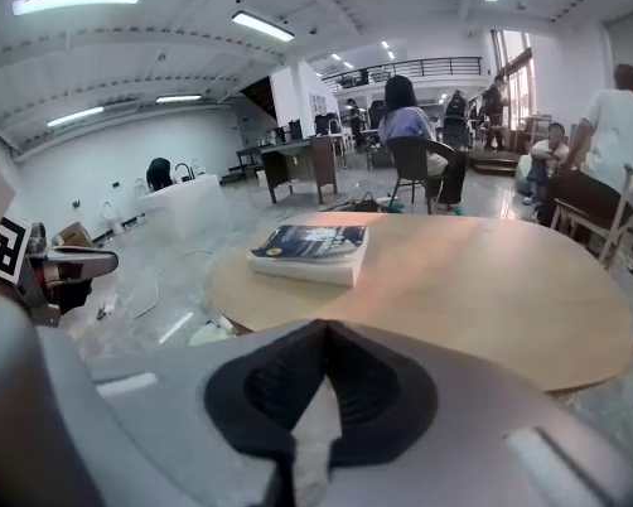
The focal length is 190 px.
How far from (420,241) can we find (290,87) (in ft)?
18.01

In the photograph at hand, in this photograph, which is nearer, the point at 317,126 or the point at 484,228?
the point at 484,228

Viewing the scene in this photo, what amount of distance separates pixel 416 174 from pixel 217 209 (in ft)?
7.86

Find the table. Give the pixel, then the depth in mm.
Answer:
(492, 270), 303 mm

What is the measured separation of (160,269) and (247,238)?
89.6cm

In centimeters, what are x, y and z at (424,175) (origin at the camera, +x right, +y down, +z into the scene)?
(76.8, -53.7, 115.7)

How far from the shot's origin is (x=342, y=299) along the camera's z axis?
0.34m

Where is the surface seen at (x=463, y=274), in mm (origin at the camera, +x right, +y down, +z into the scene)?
(288, 49, 319)

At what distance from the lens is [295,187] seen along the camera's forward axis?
3.16 meters

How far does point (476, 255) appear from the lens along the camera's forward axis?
1.143ft

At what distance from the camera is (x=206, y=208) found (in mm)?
2238

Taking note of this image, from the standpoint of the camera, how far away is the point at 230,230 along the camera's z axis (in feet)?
6.59

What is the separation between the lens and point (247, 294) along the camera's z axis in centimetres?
39.9

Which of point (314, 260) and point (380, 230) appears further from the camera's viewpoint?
point (380, 230)

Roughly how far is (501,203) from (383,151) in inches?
100.90

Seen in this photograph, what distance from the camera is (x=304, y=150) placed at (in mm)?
2092

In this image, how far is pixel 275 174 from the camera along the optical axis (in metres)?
2.42
